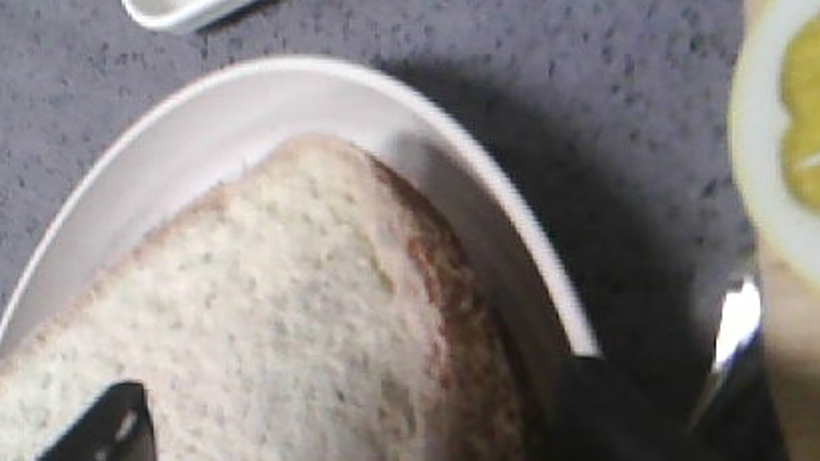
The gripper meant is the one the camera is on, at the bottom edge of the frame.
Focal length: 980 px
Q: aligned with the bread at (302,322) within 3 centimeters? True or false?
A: True
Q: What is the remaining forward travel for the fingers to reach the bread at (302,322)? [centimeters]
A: 4.0 centimeters
